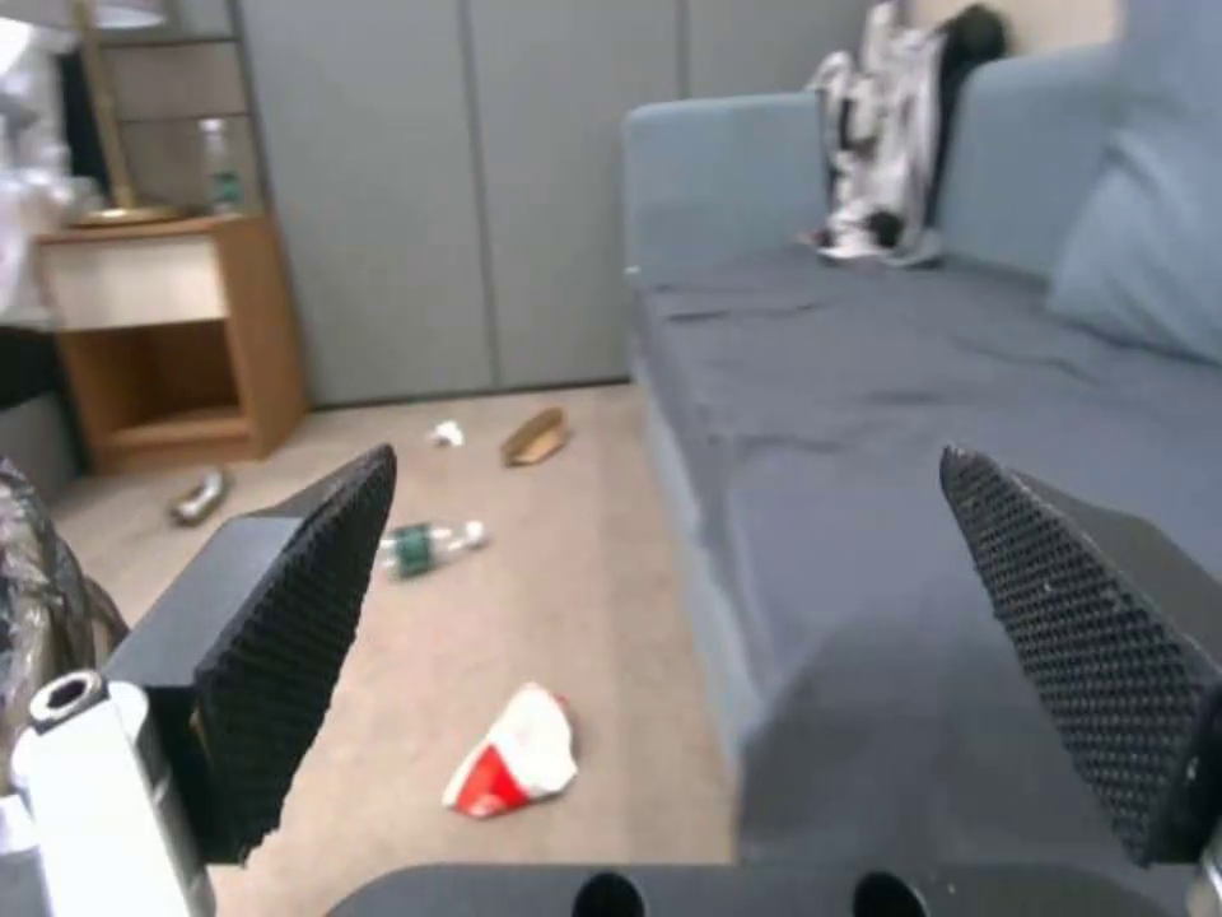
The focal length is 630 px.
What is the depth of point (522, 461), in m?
1.37
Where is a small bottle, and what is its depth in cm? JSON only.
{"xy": [414, 549], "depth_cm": 103.1}
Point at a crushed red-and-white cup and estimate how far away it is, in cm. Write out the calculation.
Pixel: (519, 766)
Edges: (484, 738), (556, 794)
Size in pixels = sqrt((556 - 484)^2 + (794 - 738)^2) = 91 px
True size: about 9.4 cm
Distance from the camera = focal length * true size / size in pixels = 630 * 9.4 / 91 = 65.1 cm
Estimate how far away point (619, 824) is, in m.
0.64
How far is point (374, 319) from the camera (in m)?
1.66
